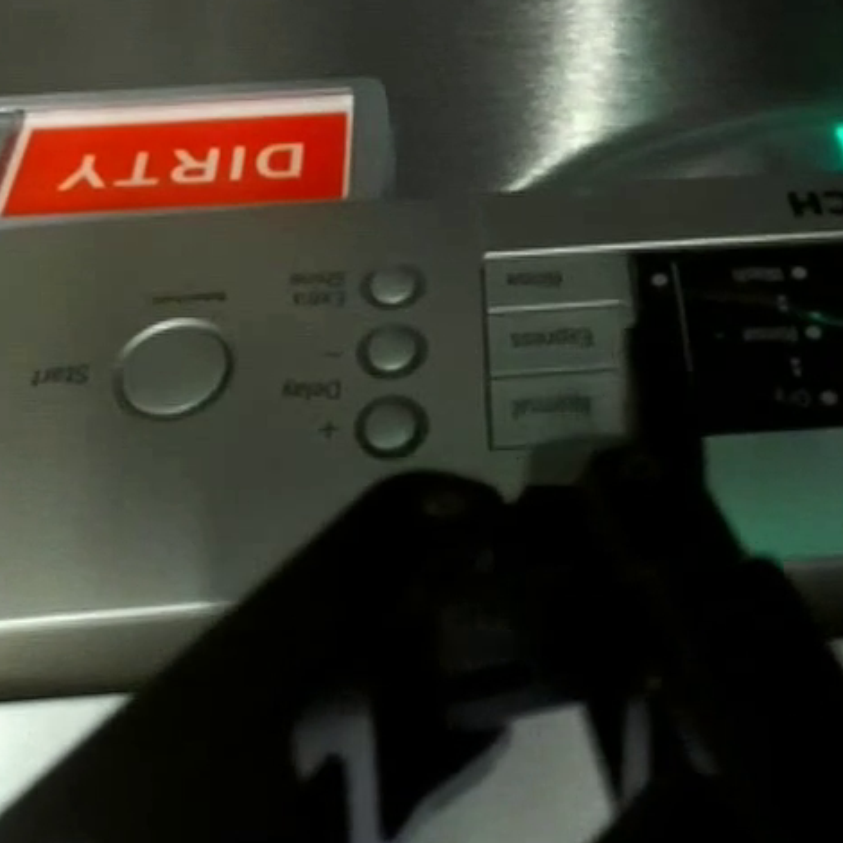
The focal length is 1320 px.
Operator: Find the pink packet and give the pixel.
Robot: not in frame
Operator: Where in the image can you see a round Start button?
Robot: 173,366
Operator: is there a red DIRTY sign here
Reply YES or NO.
Robot: YES
